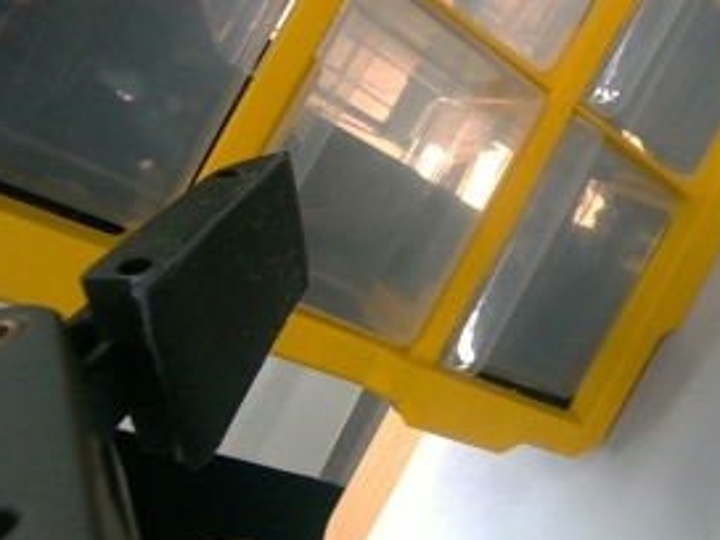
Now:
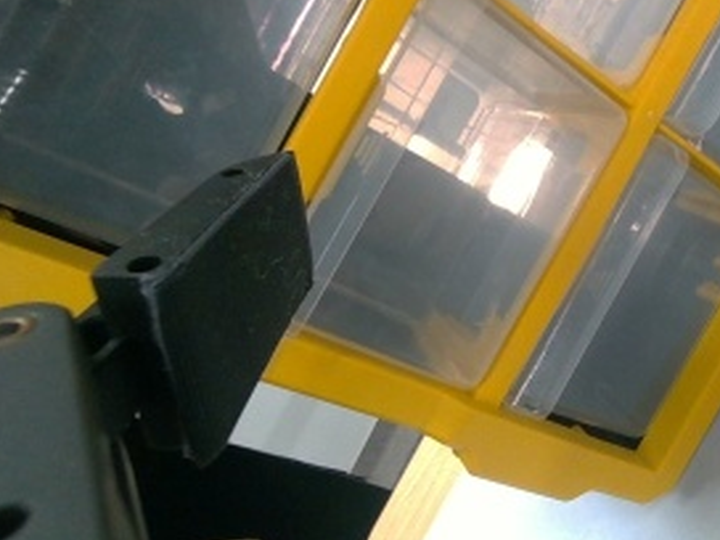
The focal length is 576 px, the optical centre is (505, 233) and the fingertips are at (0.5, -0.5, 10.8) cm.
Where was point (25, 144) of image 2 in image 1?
out of view
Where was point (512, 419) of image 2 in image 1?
[445, 375]
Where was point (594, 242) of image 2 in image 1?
[517, 214]
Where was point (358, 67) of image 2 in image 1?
[295, 50]
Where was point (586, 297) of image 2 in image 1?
[513, 266]
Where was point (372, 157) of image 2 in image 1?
[305, 132]
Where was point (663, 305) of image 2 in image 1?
[587, 275]
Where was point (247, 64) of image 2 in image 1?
[196, 52]
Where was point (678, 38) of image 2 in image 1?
[593, 28]
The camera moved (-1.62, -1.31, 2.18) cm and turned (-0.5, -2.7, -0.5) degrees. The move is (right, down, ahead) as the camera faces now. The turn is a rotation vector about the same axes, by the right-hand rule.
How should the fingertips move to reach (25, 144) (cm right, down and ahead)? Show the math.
Match in image 1: out of view, so can't triangulate
Estimated depth ≈ 14.2 cm
Right of the camera ≈ -12.0 cm
Down from the camera ≈ -2.2 cm
From the fingertips = (right, down, depth) - fingertips = (-12.0, -2.2, 14.2) - (0.5, -0.5, 10.8) = (-12.5, -1.7, 3.4) cm
Between the fingers? no
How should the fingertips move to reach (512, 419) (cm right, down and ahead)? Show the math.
Match in image 1: (445, 375)
Lens distortion: small
Without the rotation = (445, 375) rotated by (0.5, 2.7, 0.5) degrees = (471, 369)
Parallax in y = 369 - 419 = -50 px
Pixels from centre = 369 - 233 = 136 px
Depth = (focal length × move down - pixels from centre × move ahead) / parallax = (576 × (-1.31) - 136 × 2.18) / (-50) = (-754.56 - 296.48) / (-50) = -1051.04 / (-50) = 21.0 cm
Right of the camera = (x - centre x) × depth / focal length = (512 - 505) × 21.0 / 576 = 0.3 cm
Down from the camera = (y - centre y) × depth / focal length = (419 - 233) × 21.0 / 576 = 6.8 cm
From the fingertips = (right, down, depth) - fingertips = (0.3, 6.8, 21.0) - (0.5, -0.5, 10.8) = (-0.2, 7.3, 10.2) cm
Between the fingers? no
